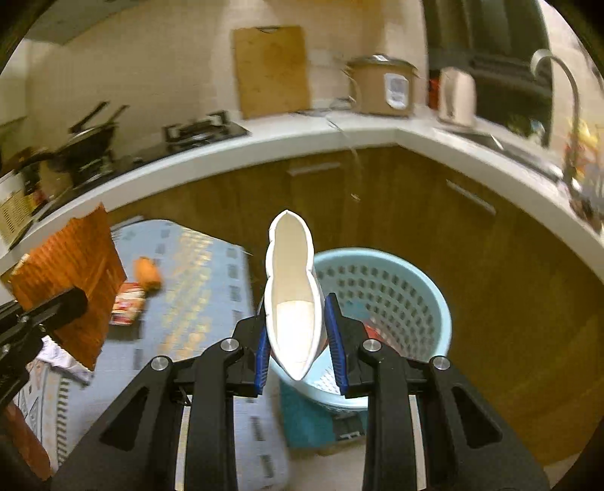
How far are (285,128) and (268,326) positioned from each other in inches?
22.45

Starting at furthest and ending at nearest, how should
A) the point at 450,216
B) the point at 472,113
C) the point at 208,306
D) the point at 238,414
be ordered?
the point at 472,113 > the point at 450,216 > the point at 208,306 > the point at 238,414

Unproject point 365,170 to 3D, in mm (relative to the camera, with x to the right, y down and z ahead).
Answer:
(177, -208, 601)

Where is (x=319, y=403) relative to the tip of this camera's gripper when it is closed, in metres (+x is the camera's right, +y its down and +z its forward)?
(0.019, 0.134, 0.082)

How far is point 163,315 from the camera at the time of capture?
0.238m

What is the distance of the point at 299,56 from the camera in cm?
78.9

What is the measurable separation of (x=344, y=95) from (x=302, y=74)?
246 mm

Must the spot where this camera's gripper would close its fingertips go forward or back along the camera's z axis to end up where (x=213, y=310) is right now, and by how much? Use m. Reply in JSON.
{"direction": "forward", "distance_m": 0.120}

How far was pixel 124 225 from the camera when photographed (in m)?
0.427

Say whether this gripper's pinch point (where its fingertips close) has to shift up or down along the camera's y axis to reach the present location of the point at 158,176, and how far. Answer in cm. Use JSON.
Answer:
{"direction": "up", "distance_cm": 18.2}

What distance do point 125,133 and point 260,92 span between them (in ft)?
2.088

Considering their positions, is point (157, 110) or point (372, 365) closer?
point (372, 365)

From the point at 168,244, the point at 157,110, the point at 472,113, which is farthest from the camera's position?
the point at 157,110

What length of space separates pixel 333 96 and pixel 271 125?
55.3cm

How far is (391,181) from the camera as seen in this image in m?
0.653

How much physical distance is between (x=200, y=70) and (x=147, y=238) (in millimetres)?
811

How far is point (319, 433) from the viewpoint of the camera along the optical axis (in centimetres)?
35.6

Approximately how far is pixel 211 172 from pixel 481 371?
0.849m

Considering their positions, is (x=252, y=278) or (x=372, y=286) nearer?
(x=372, y=286)

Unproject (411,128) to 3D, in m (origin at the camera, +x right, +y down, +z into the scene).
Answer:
(0.298, -0.317, 0.521)

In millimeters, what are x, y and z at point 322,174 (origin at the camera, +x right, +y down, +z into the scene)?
(53, -180, 565)

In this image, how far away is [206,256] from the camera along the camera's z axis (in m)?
0.322

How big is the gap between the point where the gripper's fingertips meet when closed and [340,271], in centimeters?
30.3

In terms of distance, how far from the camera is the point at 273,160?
500mm

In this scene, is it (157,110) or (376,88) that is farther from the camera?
(157,110)

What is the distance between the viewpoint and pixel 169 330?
22.3 centimetres

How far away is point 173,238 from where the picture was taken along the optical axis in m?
0.361
